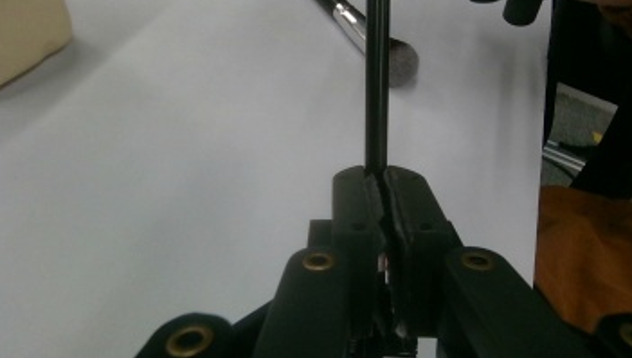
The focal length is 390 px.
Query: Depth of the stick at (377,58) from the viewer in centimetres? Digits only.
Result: 10.1
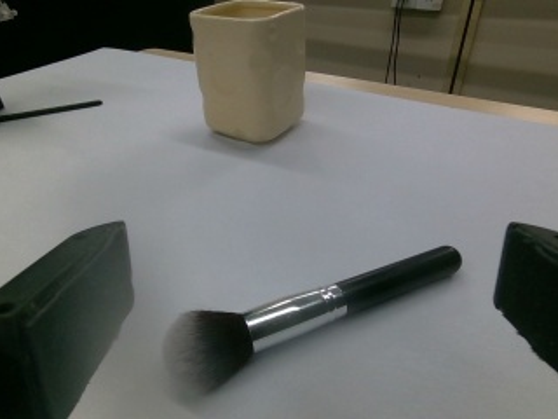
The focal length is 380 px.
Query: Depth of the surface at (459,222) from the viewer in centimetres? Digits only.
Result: 25.7
